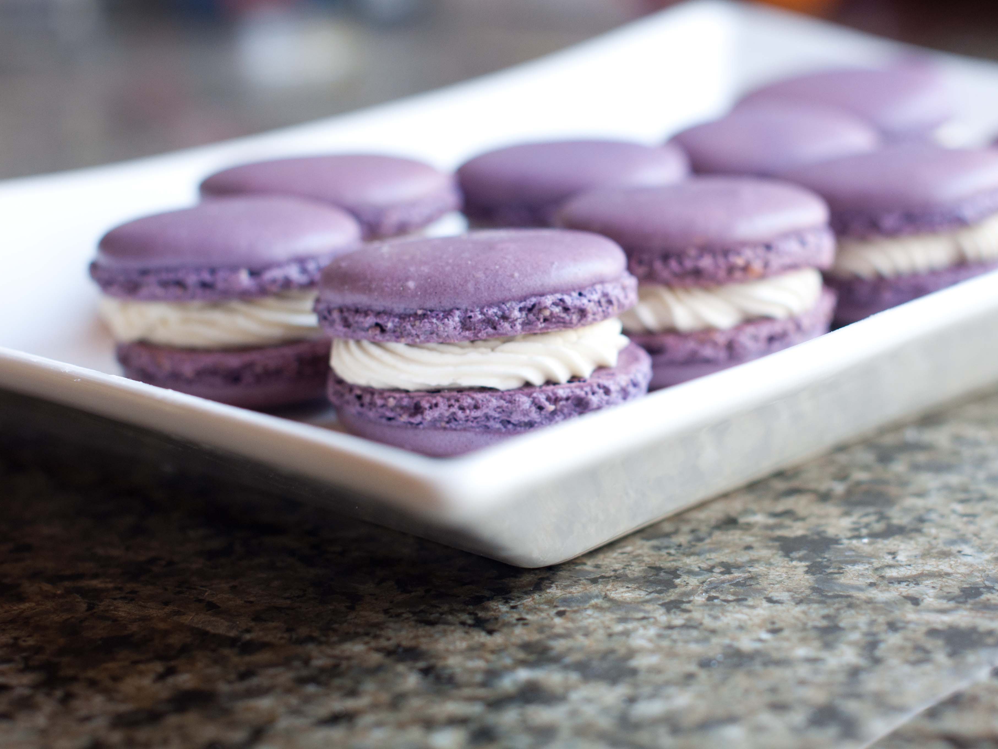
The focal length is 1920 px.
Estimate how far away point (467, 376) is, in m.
0.272
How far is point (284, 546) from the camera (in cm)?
26.3
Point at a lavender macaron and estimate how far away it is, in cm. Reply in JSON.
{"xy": [477, 335], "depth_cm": 26.9}
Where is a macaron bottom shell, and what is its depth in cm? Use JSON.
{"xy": [482, 408], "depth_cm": 27.2}
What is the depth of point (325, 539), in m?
0.265
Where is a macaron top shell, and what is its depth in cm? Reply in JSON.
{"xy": [471, 269], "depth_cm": 27.0}
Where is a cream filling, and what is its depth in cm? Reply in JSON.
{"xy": [480, 359], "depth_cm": 27.2}
